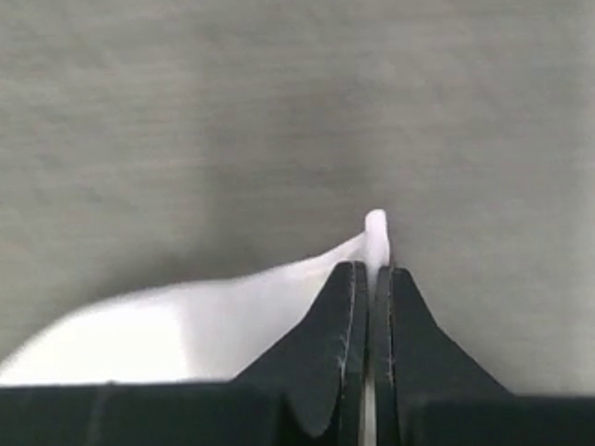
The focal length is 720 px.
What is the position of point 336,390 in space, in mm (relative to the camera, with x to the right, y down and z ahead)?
(5, 19, 82)

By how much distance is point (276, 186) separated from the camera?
155mm

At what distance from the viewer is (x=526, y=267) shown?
151 millimetres

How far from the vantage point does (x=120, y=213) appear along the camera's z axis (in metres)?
0.159

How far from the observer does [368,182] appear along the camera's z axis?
6.00 inches

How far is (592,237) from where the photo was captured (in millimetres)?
149

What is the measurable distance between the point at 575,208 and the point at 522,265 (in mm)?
17

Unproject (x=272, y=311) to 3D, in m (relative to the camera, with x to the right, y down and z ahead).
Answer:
(-0.005, 0.018, 0.154)

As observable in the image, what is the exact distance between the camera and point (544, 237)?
0.491 ft

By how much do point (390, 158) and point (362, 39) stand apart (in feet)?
0.085

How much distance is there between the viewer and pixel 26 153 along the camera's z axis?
0.160 metres

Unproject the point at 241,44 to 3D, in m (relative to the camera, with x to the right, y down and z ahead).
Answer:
(-0.012, -0.038, 0.152)

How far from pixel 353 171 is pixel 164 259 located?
0.146ft

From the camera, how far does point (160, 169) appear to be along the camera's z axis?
157 millimetres

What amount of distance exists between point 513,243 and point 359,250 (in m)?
0.033

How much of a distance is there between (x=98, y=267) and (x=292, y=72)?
0.193 feet

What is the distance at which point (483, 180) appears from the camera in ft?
0.492

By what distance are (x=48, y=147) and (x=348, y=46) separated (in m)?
0.067
